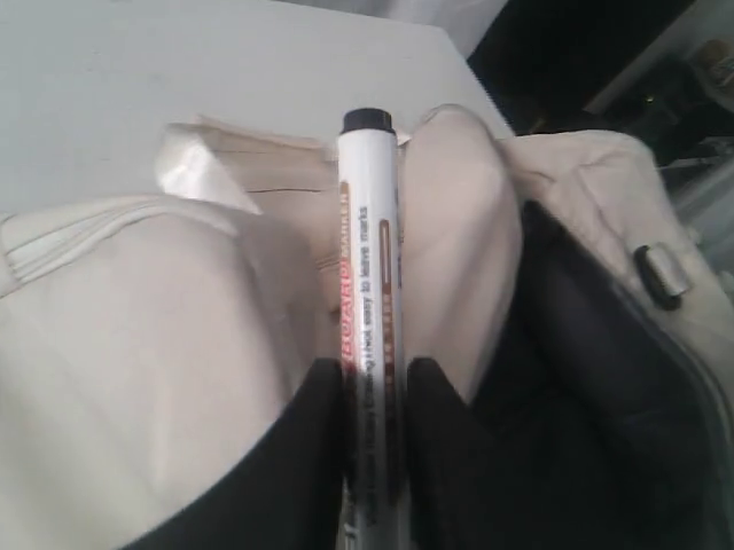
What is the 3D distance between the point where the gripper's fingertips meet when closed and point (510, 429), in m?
0.334

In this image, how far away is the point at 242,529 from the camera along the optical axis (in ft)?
0.205

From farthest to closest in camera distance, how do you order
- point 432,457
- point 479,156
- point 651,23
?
point 651,23 > point 479,156 > point 432,457

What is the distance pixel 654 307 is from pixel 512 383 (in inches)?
4.68

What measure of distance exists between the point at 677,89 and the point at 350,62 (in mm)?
2687

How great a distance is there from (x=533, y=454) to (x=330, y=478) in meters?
0.370

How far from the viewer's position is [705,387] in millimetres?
359

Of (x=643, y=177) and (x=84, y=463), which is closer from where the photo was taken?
(x=84, y=463)

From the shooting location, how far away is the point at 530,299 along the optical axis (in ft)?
1.538

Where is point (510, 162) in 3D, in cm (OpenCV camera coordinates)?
(11.8, -7.1, 45.9)

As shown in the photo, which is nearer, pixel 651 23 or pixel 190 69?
pixel 190 69

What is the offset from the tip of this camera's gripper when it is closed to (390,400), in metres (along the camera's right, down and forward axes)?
(0.003, -0.004, -0.016)

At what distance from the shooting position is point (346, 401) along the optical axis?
105mm

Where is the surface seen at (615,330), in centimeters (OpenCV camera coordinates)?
(18.3, 5.9, 41.6)

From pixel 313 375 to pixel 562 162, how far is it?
1.237 feet

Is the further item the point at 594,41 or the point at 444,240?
the point at 594,41

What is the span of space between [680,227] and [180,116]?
403mm

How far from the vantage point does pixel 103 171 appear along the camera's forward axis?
407 millimetres

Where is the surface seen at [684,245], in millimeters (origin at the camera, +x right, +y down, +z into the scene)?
(233, -3, 416)

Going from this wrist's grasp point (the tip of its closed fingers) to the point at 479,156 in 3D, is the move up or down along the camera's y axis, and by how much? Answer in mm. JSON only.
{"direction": "up", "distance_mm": 96}

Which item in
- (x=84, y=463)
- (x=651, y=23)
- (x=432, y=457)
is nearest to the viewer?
(x=432, y=457)

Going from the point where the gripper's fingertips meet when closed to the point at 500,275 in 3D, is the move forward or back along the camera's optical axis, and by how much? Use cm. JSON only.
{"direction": "forward", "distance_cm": 23.0}

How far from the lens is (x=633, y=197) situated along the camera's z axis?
0.419 m

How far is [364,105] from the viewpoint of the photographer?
622mm

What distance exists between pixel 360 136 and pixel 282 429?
6.3cm

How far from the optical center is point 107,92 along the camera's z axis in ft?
1.495

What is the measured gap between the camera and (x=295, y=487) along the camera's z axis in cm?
7.2
